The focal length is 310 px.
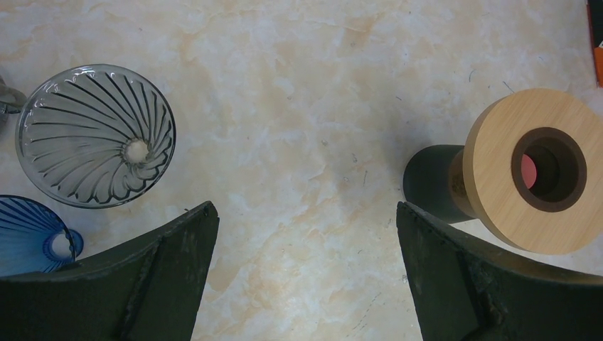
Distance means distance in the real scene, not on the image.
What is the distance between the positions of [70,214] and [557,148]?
16.66 inches

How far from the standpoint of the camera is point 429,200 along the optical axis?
0.312 meters

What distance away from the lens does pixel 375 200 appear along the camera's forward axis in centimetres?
34.5

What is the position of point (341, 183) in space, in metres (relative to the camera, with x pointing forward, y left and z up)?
(0.340, -0.039, -0.014)

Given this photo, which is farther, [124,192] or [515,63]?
[515,63]

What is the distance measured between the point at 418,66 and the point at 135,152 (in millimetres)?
329

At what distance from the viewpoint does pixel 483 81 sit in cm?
38.2

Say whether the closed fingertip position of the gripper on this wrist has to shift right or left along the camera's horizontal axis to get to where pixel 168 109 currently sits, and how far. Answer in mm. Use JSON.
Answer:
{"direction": "left", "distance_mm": 107}

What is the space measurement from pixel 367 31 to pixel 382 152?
0.476 ft

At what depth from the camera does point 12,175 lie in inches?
11.39

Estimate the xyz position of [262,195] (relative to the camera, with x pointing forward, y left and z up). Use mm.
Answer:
(326, 46, -26)

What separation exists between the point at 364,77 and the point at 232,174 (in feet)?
0.613

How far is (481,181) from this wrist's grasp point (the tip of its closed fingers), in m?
0.134

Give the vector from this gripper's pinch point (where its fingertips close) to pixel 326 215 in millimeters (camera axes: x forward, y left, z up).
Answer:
(185, -21, -30)

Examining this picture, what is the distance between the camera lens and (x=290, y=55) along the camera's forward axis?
0.345 metres

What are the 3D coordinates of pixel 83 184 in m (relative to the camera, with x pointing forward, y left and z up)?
(0.237, 0.174, -0.011)

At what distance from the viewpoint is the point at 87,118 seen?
25.5 centimetres

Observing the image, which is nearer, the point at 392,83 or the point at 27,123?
the point at 27,123

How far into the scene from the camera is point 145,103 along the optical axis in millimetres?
250

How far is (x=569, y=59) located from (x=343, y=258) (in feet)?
1.320

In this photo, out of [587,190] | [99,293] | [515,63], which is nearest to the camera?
[99,293]

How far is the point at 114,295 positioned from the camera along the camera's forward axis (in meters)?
0.069

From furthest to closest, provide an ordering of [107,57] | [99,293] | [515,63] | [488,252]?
[515,63] → [107,57] → [488,252] → [99,293]

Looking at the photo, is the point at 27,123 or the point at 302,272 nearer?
the point at 27,123

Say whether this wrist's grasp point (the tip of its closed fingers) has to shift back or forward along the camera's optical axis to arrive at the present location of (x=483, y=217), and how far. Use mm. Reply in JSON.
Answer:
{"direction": "forward", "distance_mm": 63}

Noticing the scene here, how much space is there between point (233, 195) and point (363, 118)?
0.550 ft

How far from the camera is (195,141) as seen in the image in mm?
320
